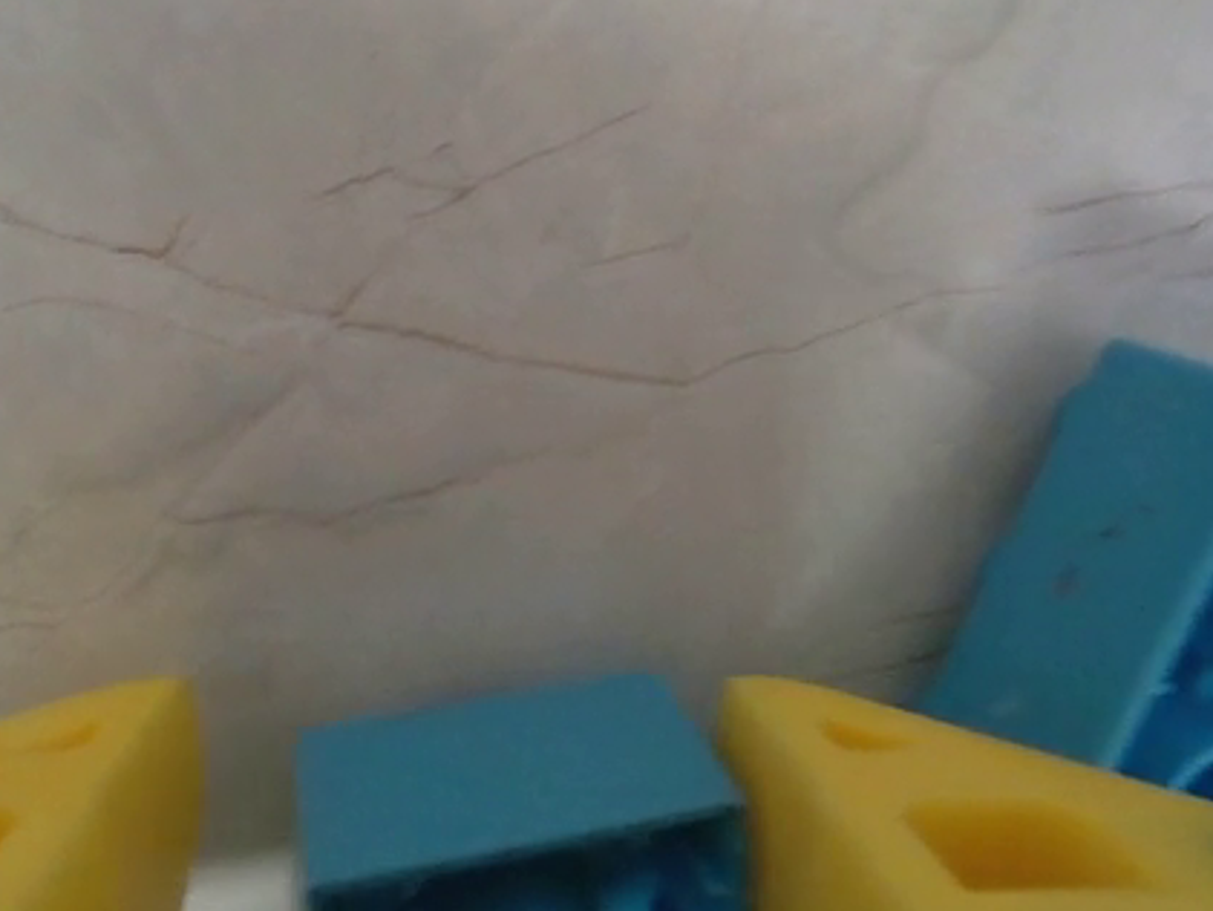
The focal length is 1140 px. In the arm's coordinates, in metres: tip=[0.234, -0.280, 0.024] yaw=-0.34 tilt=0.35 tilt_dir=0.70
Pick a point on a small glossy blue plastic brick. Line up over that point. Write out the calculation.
Small glossy blue plastic brick: at (517, 840)
Where the gripper would land: (457, 737)
Error right in the picture ≈ 0.002 m
Error up in the picture ≈ 0.002 m
Picture right, in the arm's axes = (cos(yaw), sin(yaw)) = (cos(-0.34), sin(-0.34)) = (0.943, -0.333)
Picture up, in the arm's axes = (-sin(yaw), cos(yaw)) = (0.333, 0.943)
Move = error right · picture right + error up · picture up = 0.002 · (0.943, -0.333) + 0.002 · (0.333, 0.943) = (0.003, 0.001) m
Target = tip + move = (0.234, -0.280) + (0.003, 0.001) = (0.237, -0.279) m
Distance to move = √(0.003² + 0.001²) = 0.003 m
Lined up before the move (within 0.02 m)? 0.003 < 0.02, so yes
